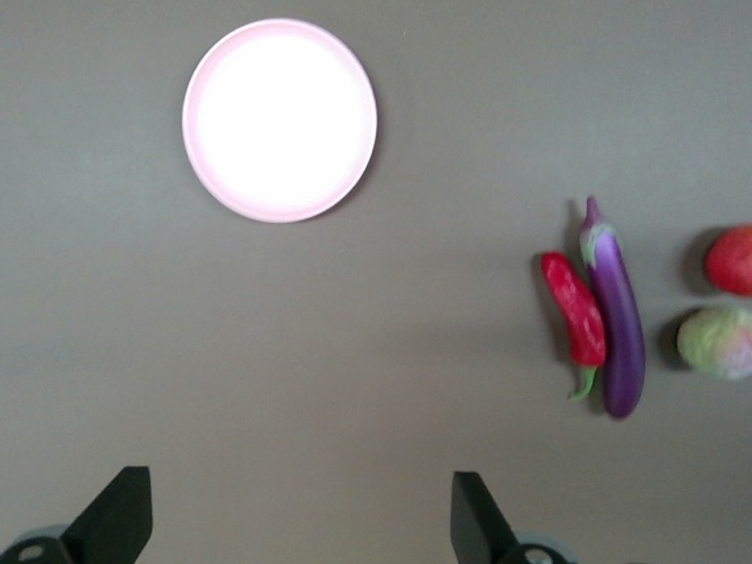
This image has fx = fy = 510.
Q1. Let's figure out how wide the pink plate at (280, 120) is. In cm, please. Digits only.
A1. 20.1

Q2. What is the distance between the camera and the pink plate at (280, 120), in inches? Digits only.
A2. 20.9

